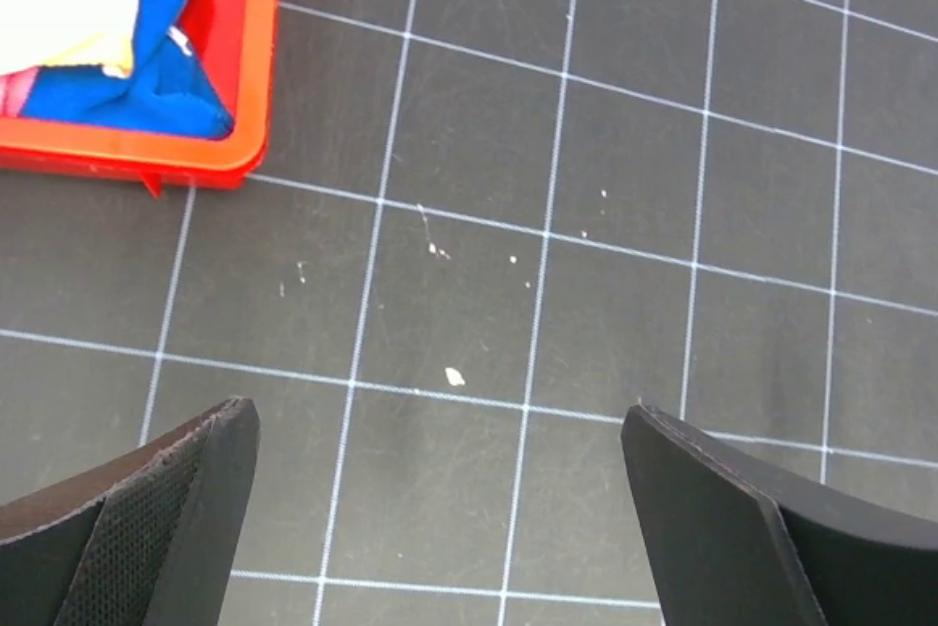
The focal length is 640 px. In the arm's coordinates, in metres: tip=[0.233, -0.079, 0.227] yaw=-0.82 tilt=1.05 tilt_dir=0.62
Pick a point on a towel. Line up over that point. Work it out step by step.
Towel: at (168, 95)
Where the gripper would land: (359, 436)
Gap right in the picture ≈ -0.100 m
Gap up in the picture ≈ 0.162 m
Picture right, in the arm's axes = (cos(yaw), sin(yaw)) = (cos(-0.82), sin(-0.82)) = (0.682, -0.731)
Picture up, in the arm's axes = (-sin(yaw), cos(yaw)) = (0.731, 0.682)
Move = gap right * picture right + gap up * picture up = -0.100 * (0.682, -0.731) + 0.162 * (0.731, 0.682) = (0.050, 0.184) m
Target = tip + move = (0.233, -0.079) + (0.050, 0.184) = (0.283, 0.105) m
Distance to move = sqrt(0.050^2 + 0.184^2) = 0.191 m
Lined up to begin with (within 0.02 m)? 0.191 >= 0.02, so no
